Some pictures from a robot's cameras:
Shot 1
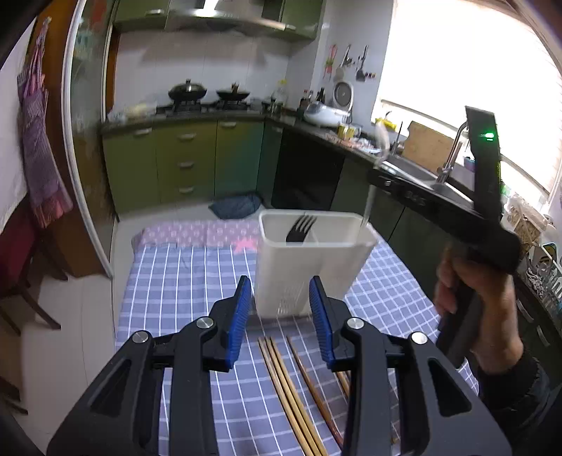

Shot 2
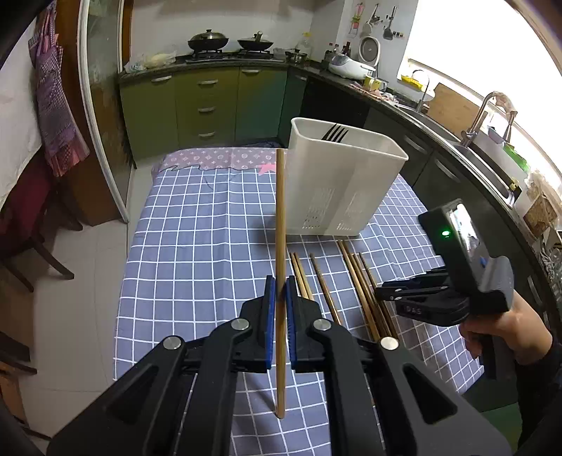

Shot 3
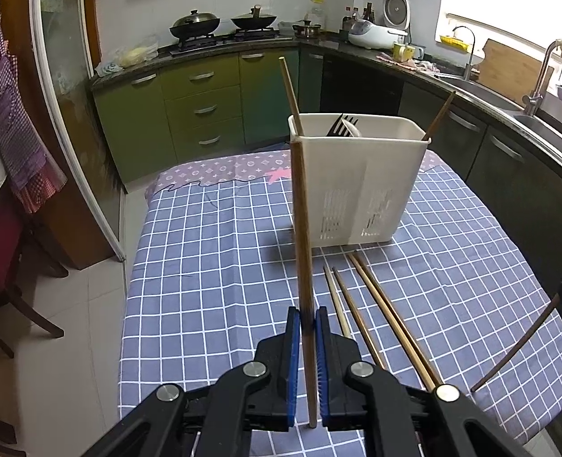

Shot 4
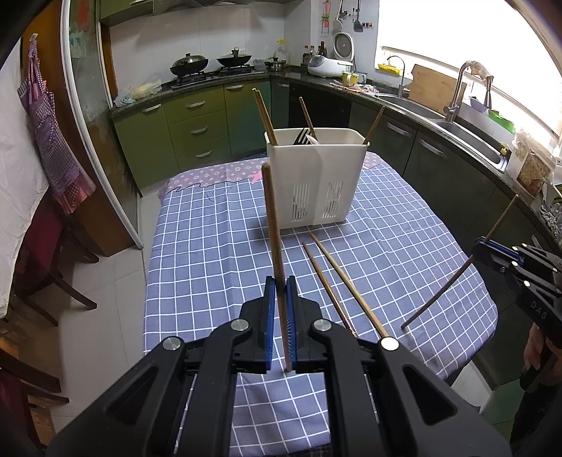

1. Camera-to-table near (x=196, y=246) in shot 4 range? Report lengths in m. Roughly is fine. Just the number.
0.35
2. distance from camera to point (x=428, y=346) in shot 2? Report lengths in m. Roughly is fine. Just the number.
0.23
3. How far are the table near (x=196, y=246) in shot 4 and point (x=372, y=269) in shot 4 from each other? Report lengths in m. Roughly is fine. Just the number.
0.30
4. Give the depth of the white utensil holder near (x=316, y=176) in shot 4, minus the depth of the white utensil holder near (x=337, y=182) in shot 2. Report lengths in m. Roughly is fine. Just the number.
0.05
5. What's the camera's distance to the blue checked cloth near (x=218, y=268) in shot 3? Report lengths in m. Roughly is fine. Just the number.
0.34
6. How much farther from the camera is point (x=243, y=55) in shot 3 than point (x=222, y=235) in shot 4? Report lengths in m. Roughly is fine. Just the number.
1.05
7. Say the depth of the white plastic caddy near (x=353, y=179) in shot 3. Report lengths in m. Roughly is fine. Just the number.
0.28
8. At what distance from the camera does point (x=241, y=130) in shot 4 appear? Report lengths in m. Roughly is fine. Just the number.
1.71
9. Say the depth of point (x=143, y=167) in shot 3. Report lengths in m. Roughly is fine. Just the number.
1.65
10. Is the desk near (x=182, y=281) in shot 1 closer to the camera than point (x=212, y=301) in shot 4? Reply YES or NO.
NO
